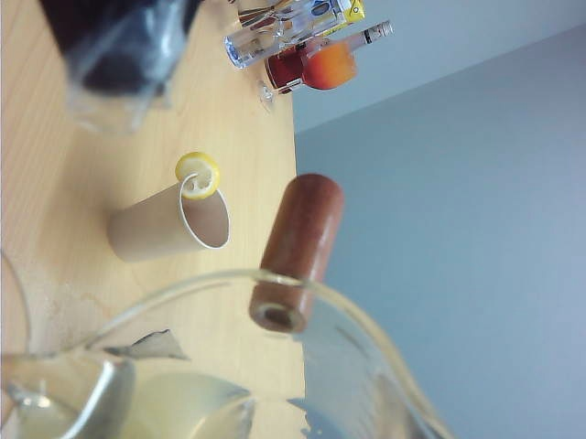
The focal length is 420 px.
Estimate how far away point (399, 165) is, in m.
2.213
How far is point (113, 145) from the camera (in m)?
0.431
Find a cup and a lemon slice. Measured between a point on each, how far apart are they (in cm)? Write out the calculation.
Cup: at (166, 224), depth ≈ 35.6 cm
Lemon slice: at (202, 185), depth ≈ 38.6 cm
Offset in the image plane ≈ 4.3 cm
Depth offset = 38.6 − 35.6 = 3.0 cm
Distance = √(offset in the image plane² + depth offset²) = √(4.3² + 3.0²) = 5.2 cm
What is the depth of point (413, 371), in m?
1.668
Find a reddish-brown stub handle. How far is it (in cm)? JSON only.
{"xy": [299, 244], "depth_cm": 10.4}
